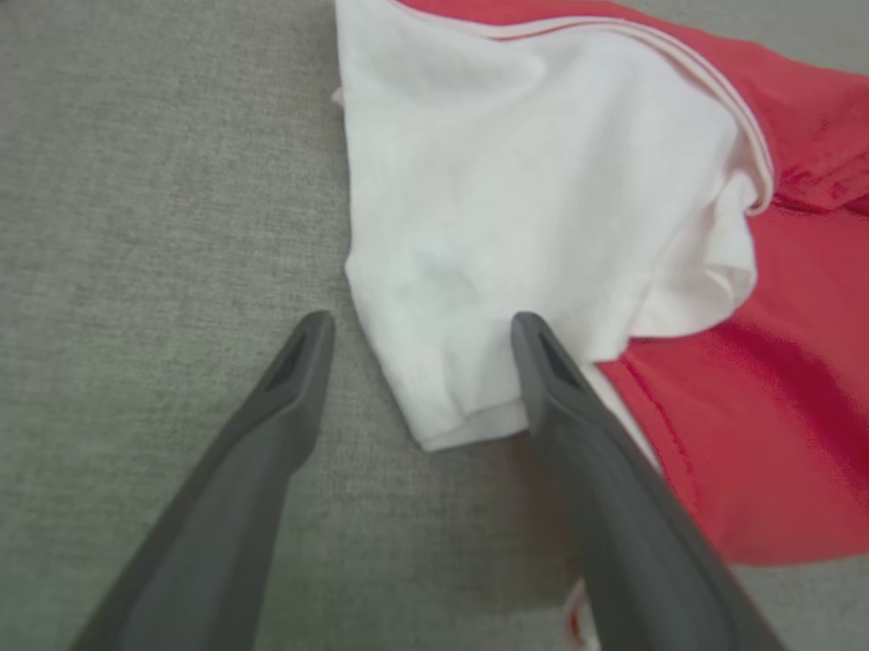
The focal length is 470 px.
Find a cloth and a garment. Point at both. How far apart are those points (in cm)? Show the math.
Cloth: pixel (559, 158), depth ≈ 12.4 cm
Garment: pixel (856, 399), depth ≈ 10.5 cm
Gap across the image ≈ 8.9 cm
Depth gap = 12.4 - 10.5 = 1.9 cm
Total distance = sqrt(gap across the image^2 + depth gap^2) = sqrt(8.9^2 + 1.9^2) = 9.1 cm
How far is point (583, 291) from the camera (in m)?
0.11
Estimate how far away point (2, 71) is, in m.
0.12
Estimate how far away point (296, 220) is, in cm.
12.0
